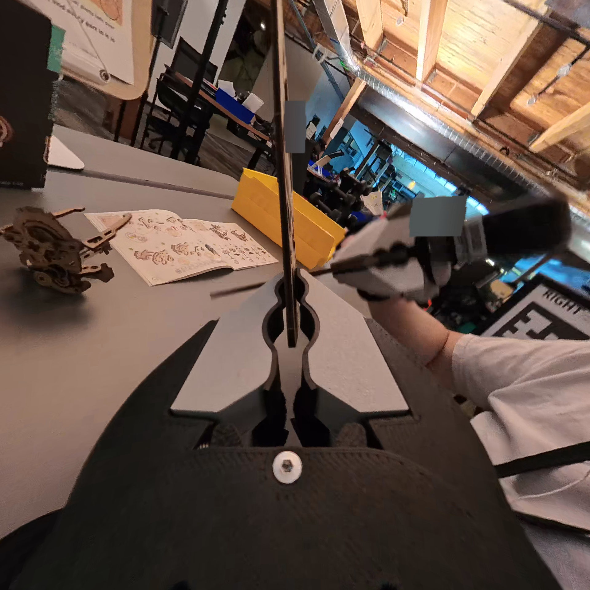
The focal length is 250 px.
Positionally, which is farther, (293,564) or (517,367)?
(517,367)

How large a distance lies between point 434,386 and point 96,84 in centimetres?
50.1

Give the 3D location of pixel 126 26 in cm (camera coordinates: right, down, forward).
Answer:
(-22.7, -36.1, 33.3)

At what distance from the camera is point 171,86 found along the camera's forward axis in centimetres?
208.3

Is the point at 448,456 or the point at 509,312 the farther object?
the point at 509,312

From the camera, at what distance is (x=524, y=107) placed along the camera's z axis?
4.165 meters

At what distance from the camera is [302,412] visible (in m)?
0.266

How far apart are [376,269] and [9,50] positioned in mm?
362

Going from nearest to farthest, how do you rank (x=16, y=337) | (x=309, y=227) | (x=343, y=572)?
(x=343, y=572) < (x=16, y=337) < (x=309, y=227)

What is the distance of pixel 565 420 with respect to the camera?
0.821 feet

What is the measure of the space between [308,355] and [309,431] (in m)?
0.209

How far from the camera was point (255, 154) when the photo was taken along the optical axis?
10.317 feet

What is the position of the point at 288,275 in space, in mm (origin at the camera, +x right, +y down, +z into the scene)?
(-3, -9, 110)

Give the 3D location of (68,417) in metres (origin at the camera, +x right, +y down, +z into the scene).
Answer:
(-0.149, 0.081, 0.163)

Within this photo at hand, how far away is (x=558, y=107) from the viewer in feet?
12.298

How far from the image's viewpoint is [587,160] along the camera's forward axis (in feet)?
13.700

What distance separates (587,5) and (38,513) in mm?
3227

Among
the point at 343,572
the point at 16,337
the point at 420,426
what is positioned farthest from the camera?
the point at 16,337

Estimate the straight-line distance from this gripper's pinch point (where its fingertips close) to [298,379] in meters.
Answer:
0.198

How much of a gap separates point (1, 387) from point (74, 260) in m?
0.100

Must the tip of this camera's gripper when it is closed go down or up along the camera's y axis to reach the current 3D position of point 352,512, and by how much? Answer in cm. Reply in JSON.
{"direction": "down", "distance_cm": 5.3}

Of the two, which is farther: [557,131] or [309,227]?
[557,131]

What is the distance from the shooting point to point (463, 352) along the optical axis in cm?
37.5

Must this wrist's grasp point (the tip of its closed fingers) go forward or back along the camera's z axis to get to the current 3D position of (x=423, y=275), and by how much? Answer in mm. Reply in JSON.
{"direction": "forward", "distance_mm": 65}

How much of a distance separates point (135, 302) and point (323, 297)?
234mm

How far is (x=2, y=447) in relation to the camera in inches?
5.44

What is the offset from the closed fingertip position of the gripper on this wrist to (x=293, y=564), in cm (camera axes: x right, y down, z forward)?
(0.0, 5.7, -11.4)
